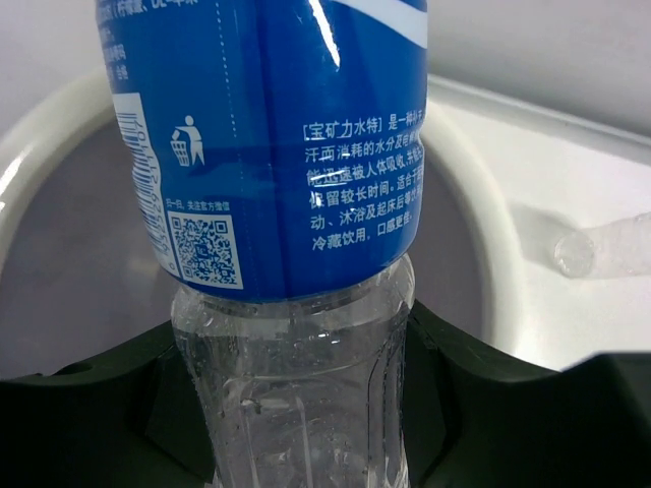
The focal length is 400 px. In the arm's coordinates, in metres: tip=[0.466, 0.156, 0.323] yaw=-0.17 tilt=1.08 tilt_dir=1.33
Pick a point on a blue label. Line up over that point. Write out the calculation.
Blue label: pixel (275, 153)
Going straight down, the gripper lands at: (311, 293)
Offset right in the image ~ -0.013 m
Offset up in the image ~ 0.017 m
Image right, in the arm's axes = (cos(yaw), sin(yaw)) = (cos(-0.17), sin(-0.17)) = (0.986, -0.169)
Image up, in the arm's axes = (-sin(yaw), cos(yaw)) = (0.169, 0.986)
Move = offset right * image right + offset up * image up = -0.013 * (0.986, -0.169) + 0.017 * (0.169, 0.986) = (-0.010, 0.019) m
Target = tip + move = (0.466, 0.156) + (-0.010, 0.019) = (0.456, 0.175) m
Distance to move = sqrt((-0.010)**2 + 0.019**2) = 0.021 m
Lined up before moving (within 0.02 m)? 0.021 >= 0.02, so no
